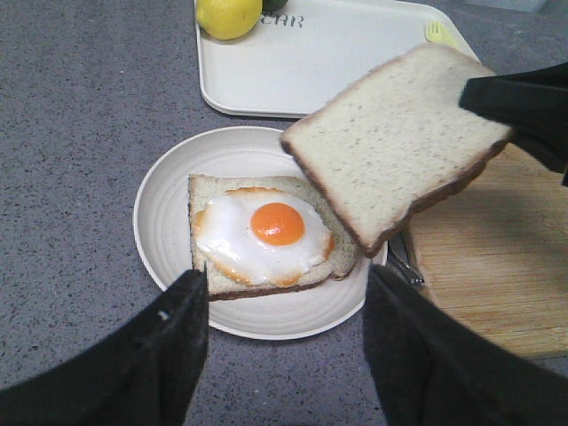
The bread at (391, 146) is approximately 10cm in width.
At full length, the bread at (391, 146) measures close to 14cm.
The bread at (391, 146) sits 27cm from the camera.
